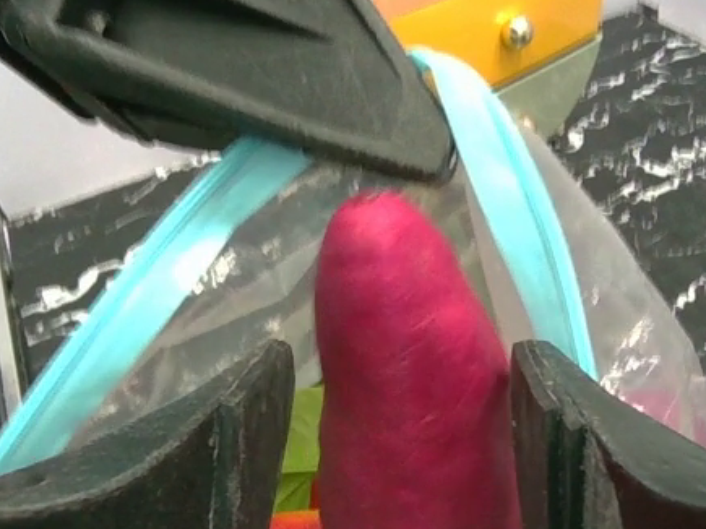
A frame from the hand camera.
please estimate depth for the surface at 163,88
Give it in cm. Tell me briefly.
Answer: The surface at 163,88 lies at roughly 14 centimeters from the camera.
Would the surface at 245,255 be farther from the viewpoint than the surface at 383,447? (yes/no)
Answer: Yes.
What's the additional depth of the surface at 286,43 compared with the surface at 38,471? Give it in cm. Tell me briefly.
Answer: The extra depth of the surface at 286,43 over the surface at 38,471 is 7 centimeters.
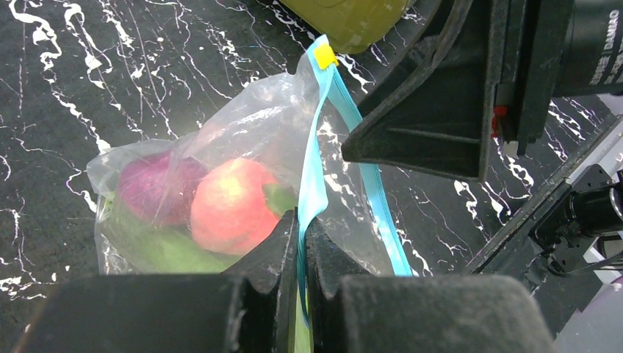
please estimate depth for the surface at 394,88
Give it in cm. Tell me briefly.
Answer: The surface at 394,88 lies at roughly 21 centimeters from the camera.
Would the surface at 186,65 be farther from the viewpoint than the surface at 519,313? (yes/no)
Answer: Yes.
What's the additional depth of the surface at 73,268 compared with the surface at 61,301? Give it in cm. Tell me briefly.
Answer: The extra depth of the surface at 73,268 over the surface at 61,301 is 26 centimeters.
